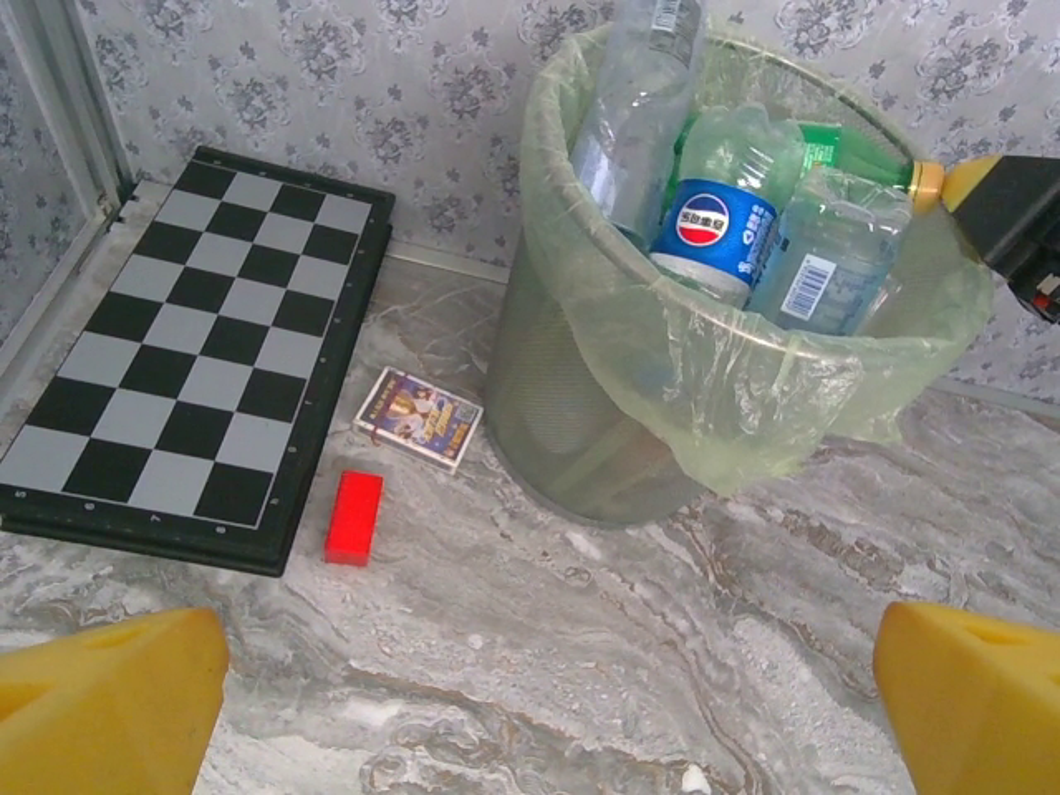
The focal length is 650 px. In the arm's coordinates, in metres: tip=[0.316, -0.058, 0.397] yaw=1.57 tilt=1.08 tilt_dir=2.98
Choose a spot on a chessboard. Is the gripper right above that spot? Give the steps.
Chessboard: at (171, 443)
Where the gripper would land: below the picture
Gap right in the picture ≈ -0.167 m
Gap up in the picture ≈ 0.199 m
Picture right, in the arm's axes = (cos(yaw), sin(yaw)) = (cos(1.57), sin(1.57)) = (0.001, 1.000)
Picture up, in the arm's axes = (-sin(yaw), cos(yaw)) = (-1.000, 0.001)
Move = gap right * picture right + gap up * picture up = -0.167 * (0.001, 1.000) + 0.199 * (-1.000, 0.001) = (-0.199, -0.167) m
New position = tip + move = (0.316, -0.058) + (-0.199, -0.167) = (0.117, -0.225) m
Length of the move = sqrt((-0.199)^2 + (-0.167)^2) = 0.260 m
Lined up (within 0.02 m)? 0.260 >= 0.02, so no
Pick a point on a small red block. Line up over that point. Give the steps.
Small red block: at (348, 547)
Where the gripper would land: below the picture
Gap right in the picture ≈ -0.041 m
Gap up in the picture ≈ 0.144 m
Picture right, in the arm's axes = (cos(yaw), sin(yaw)) = (cos(1.57), sin(1.57)) = (0.001, 1.000)
Picture up, in the arm's axes = (-sin(yaw), cos(yaw)) = (-1.000, 0.001)
Move = gap right * picture right + gap up * picture up = -0.041 * (0.001, 1.000) + 0.144 * (-1.000, 0.001) = (-0.144, -0.041) m
New position = tip + move = (0.316, -0.058) + (-0.144, -0.041) = (0.172, -0.099) m
Length of the move = sqrt((-0.144)^2 + (-0.041)^2) = 0.150 m
Lined up before the move (within 0.02 m)? 0.150 >= 0.02, so no
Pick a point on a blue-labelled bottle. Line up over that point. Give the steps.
Blue-labelled bottle: at (741, 161)
Where the gripper would land: below the picture
Gap right in the picture ≈ 0.128 m
Gap up in the picture ≈ 0.267 m
Picture right, in the arm's axes = (cos(yaw), sin(yaw)) = (cos(1.57), sin(1.57)) = (0.001, 1.000)
Picture up, in the arm's axes = (-sin(yaw), cos(yaw)) = (-1.000, 0.001)
Move = gap right * picture right + gap up * picture up = 0.128 * (0.001, 1.000) + 0.267 * (-1.000, 0.001) = (-0.267, 0.128) m
New position = tip + move = (0.316, -0.058) + (-0.267, 0.128) = (0.049, 0.070) m
Length of the move = sqrt((-0.267)^2 + 0.128^2) = 0.296 m
Lined up before the move (within 0.02 m)? 0.296 >= 0.02, so no
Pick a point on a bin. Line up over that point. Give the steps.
Bin: at (638, 393)
Where the gripper would land: below the picture
Gap right in the picture ≈ 0.086 m
Gap up in the picture ≈ 0.154 m
Picture right, in the arm's axes = (cos(yaw), sin(yaw)) = (cos(1.57), sin(1.57)) = (0.001, 1.000)
Picture up, in the arm's axes = (-sin(yaw), cos(yaw)) = (-1.000, 0.001)
Move = gap right * picture right + gap up * picture up = 0.086 * (0.001, 1.000) + 0.154 * (-1.000, 0.001) = (-0.154, 0.086) m
New position = tip + move = (0.316, -0.058) + (-0.154, 0.086) = (0.162, 0.028) m
Length of the move = sqrt((-0.154)^2 + 0.086^2) = 0.176 m
Lined up before the move (within 0.02 m)? 0.176 >= 0.02, so no
